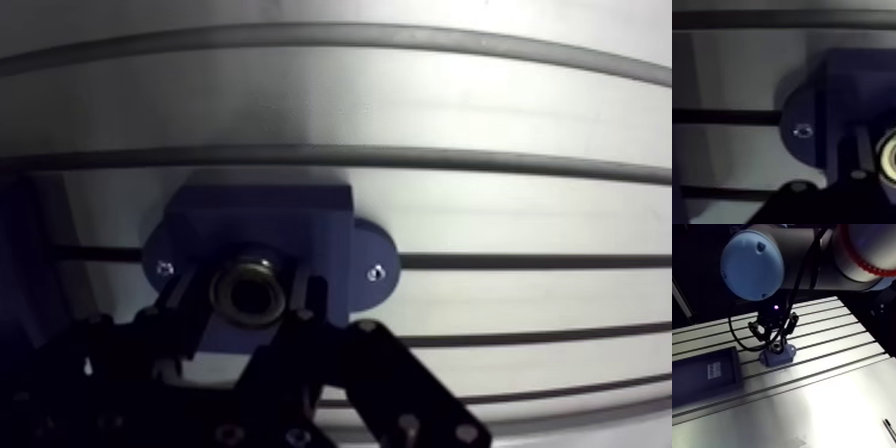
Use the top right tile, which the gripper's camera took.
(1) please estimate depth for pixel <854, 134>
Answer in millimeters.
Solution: About 180 mm
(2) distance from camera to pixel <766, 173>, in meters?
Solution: About 0.231 m
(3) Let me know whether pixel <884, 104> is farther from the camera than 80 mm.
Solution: Yep
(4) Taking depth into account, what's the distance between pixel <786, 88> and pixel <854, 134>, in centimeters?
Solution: About 4.2 cm
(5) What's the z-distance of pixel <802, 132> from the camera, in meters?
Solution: About 0.205 m
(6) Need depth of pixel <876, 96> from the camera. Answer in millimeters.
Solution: About 176 mm
